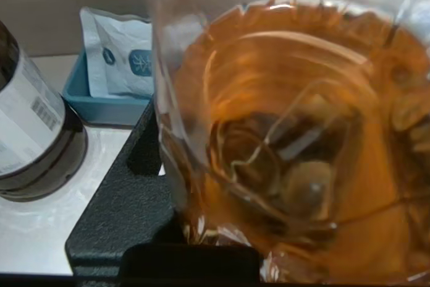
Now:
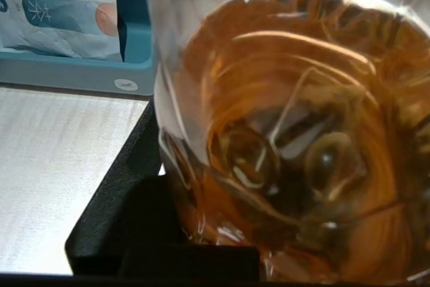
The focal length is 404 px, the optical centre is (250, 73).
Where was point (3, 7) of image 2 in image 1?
[111, 61]
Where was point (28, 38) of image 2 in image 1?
[131, 85]
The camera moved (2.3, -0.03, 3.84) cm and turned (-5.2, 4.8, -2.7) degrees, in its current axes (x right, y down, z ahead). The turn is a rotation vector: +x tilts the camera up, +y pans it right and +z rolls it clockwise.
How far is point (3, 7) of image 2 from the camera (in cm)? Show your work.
In image 1: (111, 61)
Lens distortion: small
Corrected for the turn = (111, 61) rotated by (5.2, -4.8, 2.7) degrees = (72, 15)
Shift in x = 72 − 3 = 69 px
Pixels from centre = 72 − 250 = -178 px
Depth = (focal length × move right − pixels from centre × move ahead) / shift = (404 × 2.3 − (-178) × 3.84) / 69 = (929.2 − (-683.52)) / 69 = 1612.72 / 69 = 23.4 cm
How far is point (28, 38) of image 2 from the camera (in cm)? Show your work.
In image 1: (131, 85)
Lens distortion: small
Corrected for the turn = (131, 85) rotated by (5.2, -4.8, 2.7) degrees = (93, 41)
Shift in x = 93 − 28 = 65 px
Pixels from centre = 93 − 250 = -157 px
Depth = (focal length × move right − pixels from centre × move ahead) / shift = (404 × 2.3 − (-157) × 3.84) / 65 = (929.2 − (-602.88)) / 65 = 1532.08 / 65 = 23.6 cm
